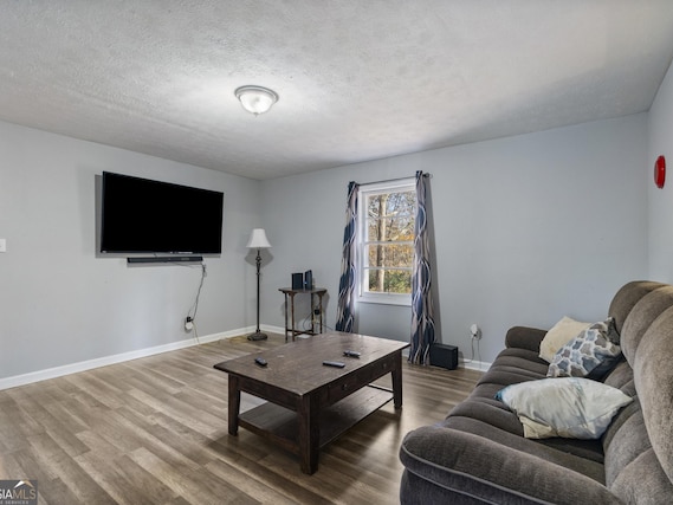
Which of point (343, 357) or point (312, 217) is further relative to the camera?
point (312, 217)

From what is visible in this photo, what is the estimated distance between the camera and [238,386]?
2262 mm

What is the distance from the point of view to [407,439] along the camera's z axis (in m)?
1.16

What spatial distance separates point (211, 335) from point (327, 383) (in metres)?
3.34

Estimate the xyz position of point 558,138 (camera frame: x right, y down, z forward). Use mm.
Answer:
(2062, -1051, 3186)

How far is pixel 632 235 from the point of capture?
2883 mm

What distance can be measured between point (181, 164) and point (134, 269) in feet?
4.74

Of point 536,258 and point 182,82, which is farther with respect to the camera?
point 536,258

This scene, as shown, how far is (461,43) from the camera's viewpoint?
1.95 meters

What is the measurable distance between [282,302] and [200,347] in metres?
1.28

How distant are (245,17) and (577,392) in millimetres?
2319

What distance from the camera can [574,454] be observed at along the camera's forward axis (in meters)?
1.33

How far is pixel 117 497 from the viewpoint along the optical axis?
67.9 inches

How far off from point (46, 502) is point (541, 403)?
2.36 m

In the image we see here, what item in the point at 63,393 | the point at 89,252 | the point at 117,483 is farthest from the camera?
the point at 89,252

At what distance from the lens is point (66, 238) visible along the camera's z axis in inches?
140

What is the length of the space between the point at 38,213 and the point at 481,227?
439 centimetres

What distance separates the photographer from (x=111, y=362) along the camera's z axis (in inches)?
150

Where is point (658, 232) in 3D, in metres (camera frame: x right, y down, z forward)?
(2.34, -0.15, 2.48)

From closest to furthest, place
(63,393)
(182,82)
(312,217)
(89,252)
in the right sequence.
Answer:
(182,82)
(63,393)
(89,252)
(312,217)

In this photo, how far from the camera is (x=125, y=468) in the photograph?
1.95 meters

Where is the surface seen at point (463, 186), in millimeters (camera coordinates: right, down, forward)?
(1357, -709, 3694)
